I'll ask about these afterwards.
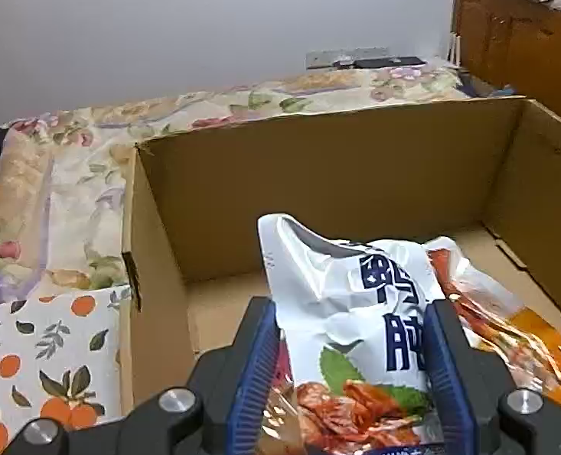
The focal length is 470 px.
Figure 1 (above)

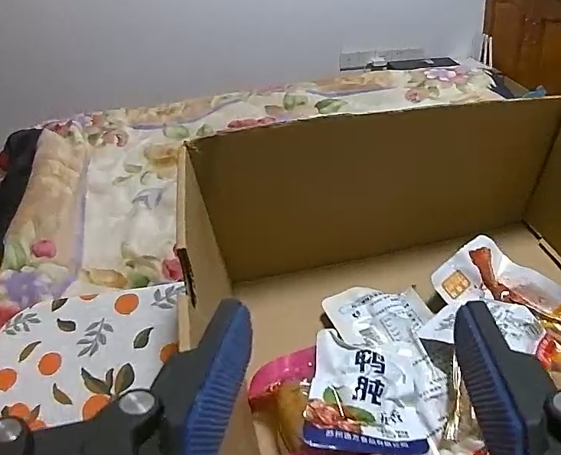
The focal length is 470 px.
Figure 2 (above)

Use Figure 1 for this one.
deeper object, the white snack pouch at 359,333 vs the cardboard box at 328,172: The cardboard box.
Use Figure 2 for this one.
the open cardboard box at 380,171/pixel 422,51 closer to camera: The open cardboard box at 380,171.
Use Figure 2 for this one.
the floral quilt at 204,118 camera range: 123.8 centimetres.
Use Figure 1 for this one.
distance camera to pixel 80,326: 32.9 centimetres.
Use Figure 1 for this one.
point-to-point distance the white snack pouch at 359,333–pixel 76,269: 73.2 centimetres.
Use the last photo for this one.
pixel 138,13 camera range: 175.1 centimetres.
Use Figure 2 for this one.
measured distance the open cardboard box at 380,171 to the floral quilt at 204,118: 98.2 centimetres.
